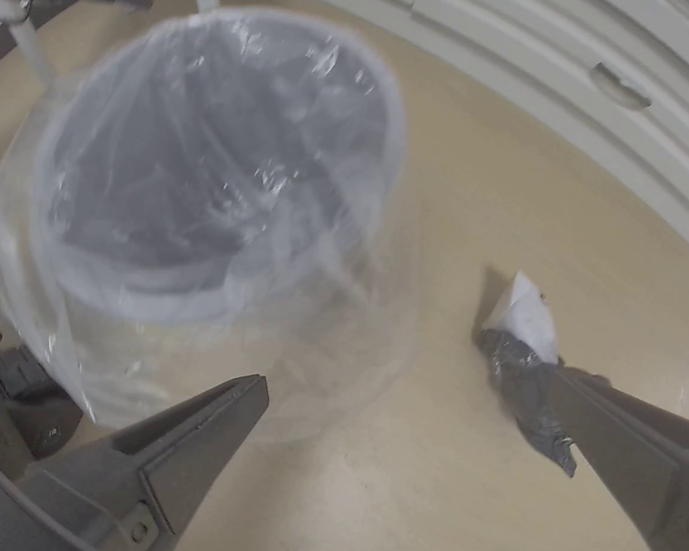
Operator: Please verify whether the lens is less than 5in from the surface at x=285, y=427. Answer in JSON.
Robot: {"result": false}
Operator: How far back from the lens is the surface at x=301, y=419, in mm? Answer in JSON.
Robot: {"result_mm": 330}
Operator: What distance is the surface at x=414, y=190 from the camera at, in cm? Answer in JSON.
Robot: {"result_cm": 41.4}
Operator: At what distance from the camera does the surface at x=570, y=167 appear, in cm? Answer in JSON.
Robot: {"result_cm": 43.6}
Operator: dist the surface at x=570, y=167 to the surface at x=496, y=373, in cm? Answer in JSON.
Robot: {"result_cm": 40.0}
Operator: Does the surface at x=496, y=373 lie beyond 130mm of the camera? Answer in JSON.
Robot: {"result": true}
